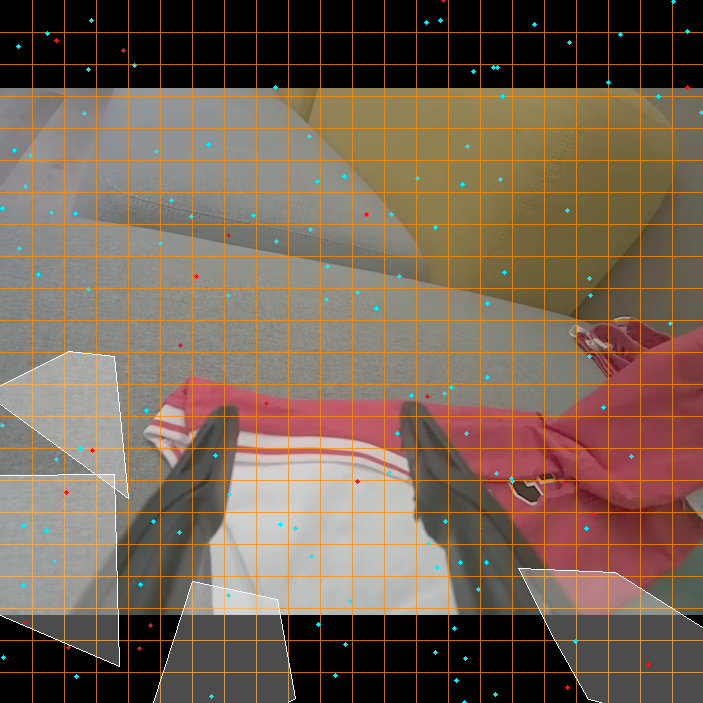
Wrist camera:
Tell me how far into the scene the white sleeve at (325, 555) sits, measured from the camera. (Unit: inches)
about 7.0 inches
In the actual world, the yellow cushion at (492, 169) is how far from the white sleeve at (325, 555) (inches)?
about 28.1 inches
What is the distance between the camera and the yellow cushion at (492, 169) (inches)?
about 28.3 inches
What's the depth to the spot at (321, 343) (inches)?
about 12.5 inches
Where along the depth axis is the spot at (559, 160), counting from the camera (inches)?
about 25.5 inches
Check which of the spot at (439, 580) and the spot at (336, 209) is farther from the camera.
the spot at (336, 209)
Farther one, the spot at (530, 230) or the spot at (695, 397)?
the spot at (530, 230)
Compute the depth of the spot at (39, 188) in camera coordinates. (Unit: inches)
about 42.4 inches
